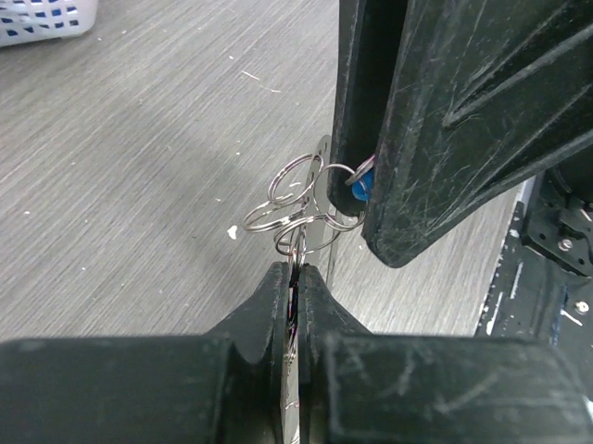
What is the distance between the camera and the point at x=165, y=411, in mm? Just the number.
30
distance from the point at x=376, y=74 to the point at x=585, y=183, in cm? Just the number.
35.0
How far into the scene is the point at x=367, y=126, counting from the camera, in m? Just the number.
0.110
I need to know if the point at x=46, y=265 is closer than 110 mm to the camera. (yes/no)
no
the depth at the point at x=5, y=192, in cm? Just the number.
25.6
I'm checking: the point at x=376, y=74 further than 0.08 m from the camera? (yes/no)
yes
